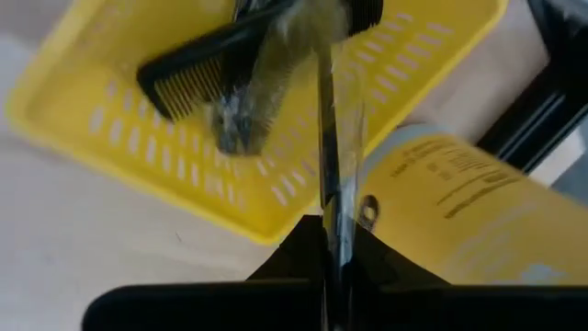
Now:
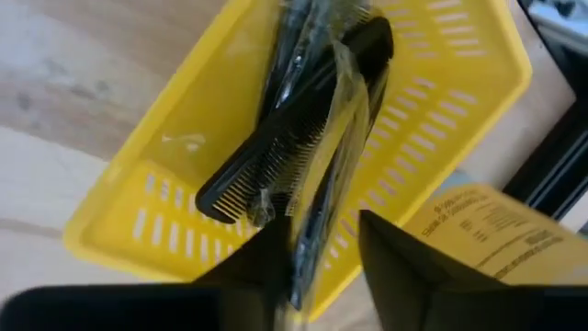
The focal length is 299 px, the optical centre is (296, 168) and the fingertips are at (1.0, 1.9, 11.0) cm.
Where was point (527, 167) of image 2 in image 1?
[500, 124]
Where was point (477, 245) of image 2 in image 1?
[442, 183]
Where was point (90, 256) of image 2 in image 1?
[39, 134]
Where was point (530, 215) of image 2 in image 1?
[495, 162]
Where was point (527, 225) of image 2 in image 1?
[488, 168]
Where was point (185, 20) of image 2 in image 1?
out of view
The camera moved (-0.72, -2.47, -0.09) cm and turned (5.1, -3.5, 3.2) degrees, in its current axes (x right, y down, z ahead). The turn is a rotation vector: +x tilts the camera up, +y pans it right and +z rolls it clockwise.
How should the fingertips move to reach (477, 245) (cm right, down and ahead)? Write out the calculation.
Match in image 1: (442, 183)
Lens distortion: small
Corrected for the turn = (442, 183) rotated by (-5.1, 3.5, -3.2) degrees = (468, 202)
Shift in y = 202 - 245 = -43 px
Pixels from centre = 202 - 168 = 34 px
Depth = (focal length * move down - pixels from centre * move ahead) / shift = (299 * (-2.47) - 34 * (-0.09)) / (-43) = (-738.53 - (-3.06)) / (-43) = -735.47 / (-43) = 17.1 cm
Right of the camera ≈ 10.5 cm
Down from the camera ≈ 4.5 cm
Offset = (right, down, depth) - fingertips = (10.5, 4.5, 17.1) - (1.0, 1.9, 11.0) = (9.5, 2.6, 6.1) cm
Would the fingertips close on that exact spot? no
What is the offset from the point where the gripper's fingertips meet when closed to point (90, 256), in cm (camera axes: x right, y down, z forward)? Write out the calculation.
Match in image 1: (39, 134)
Lens distortion: small
Corrected for the turn = (39, 134) rotated by (-5.1, 3.5, -3.2) degrees = (69, 175)
Shift in y = 175 - 256 = -81 px
Pixels from centre = 175 - 168 = 7 px
Depth = (focal length * move down - pixels from centre * move ahead) / shift = (299 * (-2.47) - 7 * (-0.09)) / (-81) = (-738.53 - (-0.63)) / (-81) = -737.9 / (-81) = 9.1 cm
Right of the camera = (x - centre x) * depth / focal length = (90 - 296) * 9.1 / 299 = -6.3 cm
Down from the camera = (y - centre y) * depth / focal length = (256 - 168) * 9.1 / 299 = 2.7 cm
Offset = (right, down, depth) - fingertips = (-6.3, 2.7, 9.1) - (1.0, 1.9, 11.0) = (-7.3, 0.8, -1.9) cm
Would the fingertips close on that exact spot? no
